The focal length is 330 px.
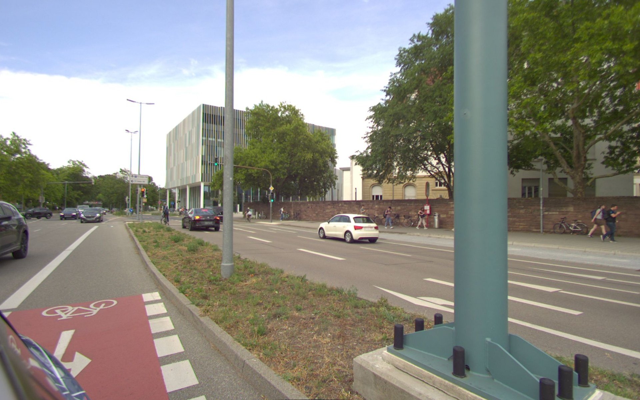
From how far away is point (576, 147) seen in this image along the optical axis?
2452cm

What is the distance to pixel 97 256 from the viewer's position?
386 inches

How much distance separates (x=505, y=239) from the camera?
685 inches

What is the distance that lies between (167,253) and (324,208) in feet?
88.2

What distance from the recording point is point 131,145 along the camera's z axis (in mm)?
57726

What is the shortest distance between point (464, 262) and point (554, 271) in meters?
2.37

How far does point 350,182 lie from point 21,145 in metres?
59.0

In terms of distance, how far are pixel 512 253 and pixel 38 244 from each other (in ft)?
65.1

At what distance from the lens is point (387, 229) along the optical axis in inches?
615

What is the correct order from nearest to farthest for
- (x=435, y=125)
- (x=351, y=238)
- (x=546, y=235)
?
(x=351, y=238) < (x=546, y=235) < (x=435, y=125)

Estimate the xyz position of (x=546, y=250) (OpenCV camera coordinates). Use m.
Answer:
(10.21, 2.19, 14.66)

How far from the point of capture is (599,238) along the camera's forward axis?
16.0 m

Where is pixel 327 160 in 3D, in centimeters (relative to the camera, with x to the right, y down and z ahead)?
(159, -488, 4319)

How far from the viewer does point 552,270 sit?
30.7ft

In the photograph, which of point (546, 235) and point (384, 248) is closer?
point (384, 248)

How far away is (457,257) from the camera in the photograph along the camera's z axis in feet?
38.6

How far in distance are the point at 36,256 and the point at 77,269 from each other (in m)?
3.72

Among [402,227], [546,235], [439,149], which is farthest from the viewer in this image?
[402,227]

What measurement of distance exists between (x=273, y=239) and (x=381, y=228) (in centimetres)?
544

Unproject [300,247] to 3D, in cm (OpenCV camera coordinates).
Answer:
(-62, 195, 1374)

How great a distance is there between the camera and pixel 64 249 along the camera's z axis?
1192 cm

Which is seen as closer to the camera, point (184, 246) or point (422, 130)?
point (184, 246)

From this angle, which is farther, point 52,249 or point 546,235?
point 546,235
